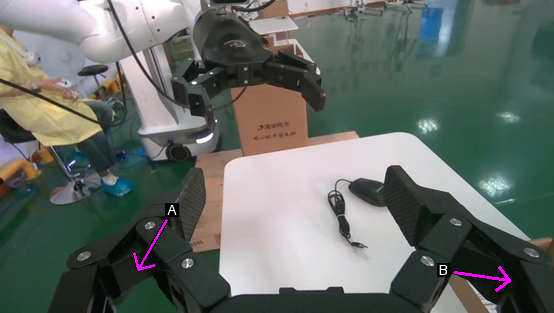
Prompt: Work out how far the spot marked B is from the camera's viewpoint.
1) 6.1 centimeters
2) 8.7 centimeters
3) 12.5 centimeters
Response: 2)

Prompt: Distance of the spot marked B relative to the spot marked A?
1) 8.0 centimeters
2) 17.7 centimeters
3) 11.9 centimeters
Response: 3)

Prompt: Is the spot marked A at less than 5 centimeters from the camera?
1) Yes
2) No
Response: 2)

